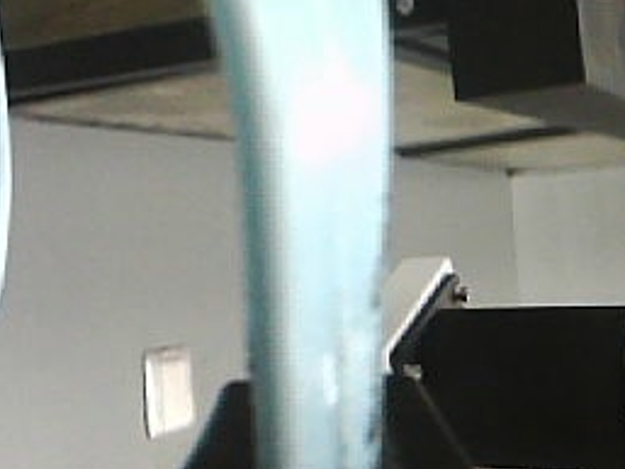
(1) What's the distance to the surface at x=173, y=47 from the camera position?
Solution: about 42.4 in
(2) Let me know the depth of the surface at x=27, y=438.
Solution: about 56.8 in
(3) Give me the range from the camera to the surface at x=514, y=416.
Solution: about 20.0 in
